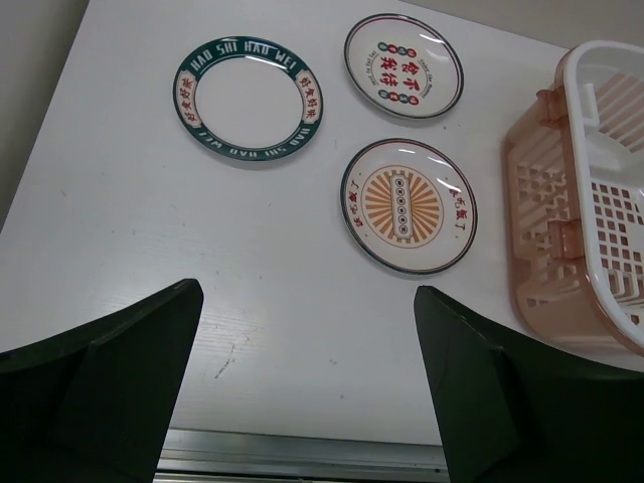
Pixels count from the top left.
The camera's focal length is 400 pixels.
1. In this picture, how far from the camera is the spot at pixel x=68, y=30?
approx. 0.530 meters
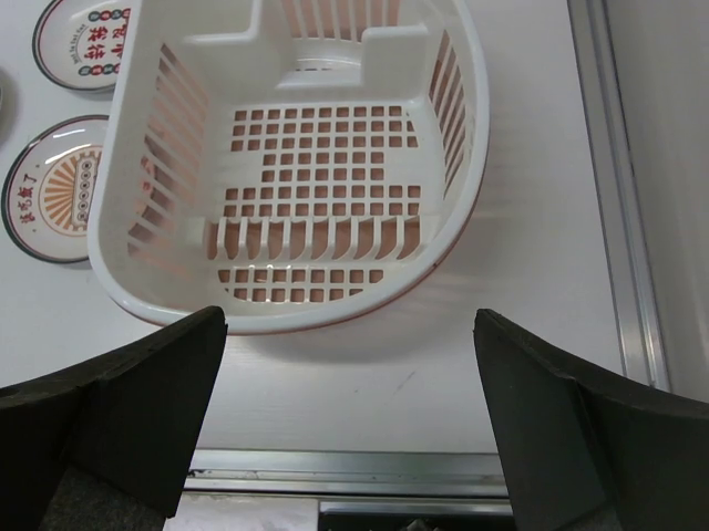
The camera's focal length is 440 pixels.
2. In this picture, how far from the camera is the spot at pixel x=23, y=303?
approx. 0.513 meters
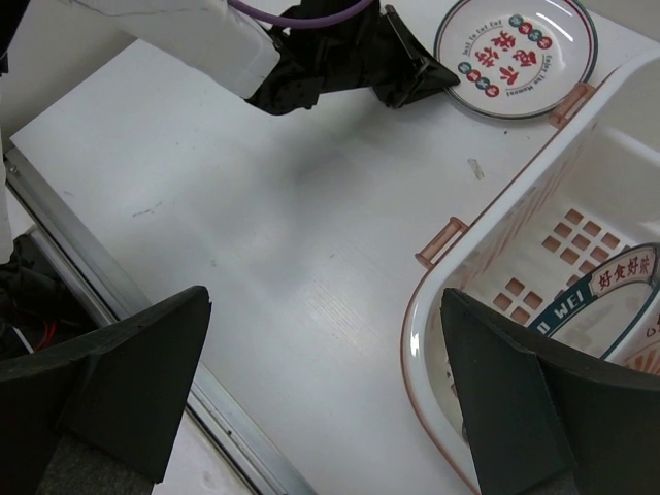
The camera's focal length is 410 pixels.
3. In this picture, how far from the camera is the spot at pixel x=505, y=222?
approx. 0.314 meters
